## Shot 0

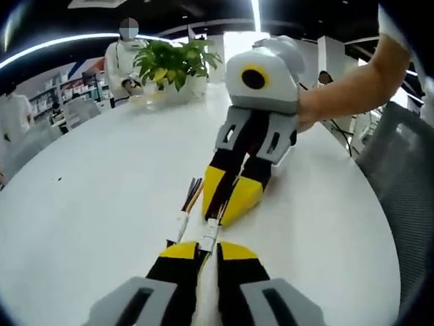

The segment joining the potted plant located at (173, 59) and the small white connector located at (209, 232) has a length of sixty-one centimetres.
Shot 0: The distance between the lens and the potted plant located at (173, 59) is forty-nine centimetres.
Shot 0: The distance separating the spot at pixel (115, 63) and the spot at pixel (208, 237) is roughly one hundred fifty centimetres.
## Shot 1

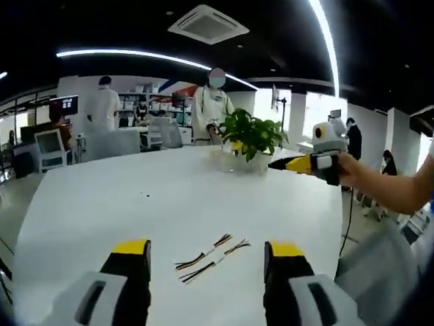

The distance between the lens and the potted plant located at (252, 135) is seventy-six centimetres.
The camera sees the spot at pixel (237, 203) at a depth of fifty-one centimetres.
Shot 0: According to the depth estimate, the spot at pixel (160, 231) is thirteen centimetres from the camera.
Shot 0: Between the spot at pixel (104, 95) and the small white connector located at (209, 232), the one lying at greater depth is the spot at pixel (104, 95).
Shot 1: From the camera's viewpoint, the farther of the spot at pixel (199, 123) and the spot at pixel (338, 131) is the spot at pixel (199, 123).
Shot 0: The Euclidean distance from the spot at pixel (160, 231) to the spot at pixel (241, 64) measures eighteen centimetres.
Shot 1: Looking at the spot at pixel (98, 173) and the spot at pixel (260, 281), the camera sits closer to the spot at pixel (260, 281).
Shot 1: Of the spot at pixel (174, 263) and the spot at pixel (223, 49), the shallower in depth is the spot at pixel (174, 263).
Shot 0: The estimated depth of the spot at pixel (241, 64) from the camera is thirteen centimetres.
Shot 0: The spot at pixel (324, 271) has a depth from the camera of nine centimetres.
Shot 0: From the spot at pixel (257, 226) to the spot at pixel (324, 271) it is eight centimetres.
